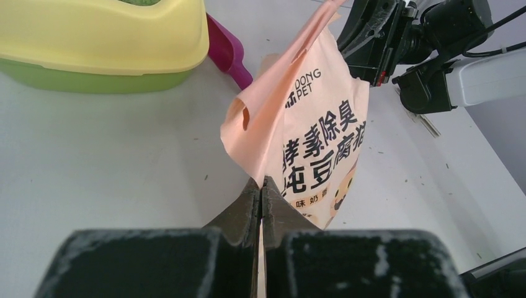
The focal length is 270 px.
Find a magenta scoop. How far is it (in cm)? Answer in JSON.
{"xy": [225, 51], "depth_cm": 45.0}
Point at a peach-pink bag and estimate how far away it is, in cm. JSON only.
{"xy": [293, 128], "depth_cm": 17.3}
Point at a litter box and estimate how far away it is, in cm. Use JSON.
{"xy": [82, 46], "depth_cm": 28.5}
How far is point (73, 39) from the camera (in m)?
0.278
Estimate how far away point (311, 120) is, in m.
0.184
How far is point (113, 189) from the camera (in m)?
0.323
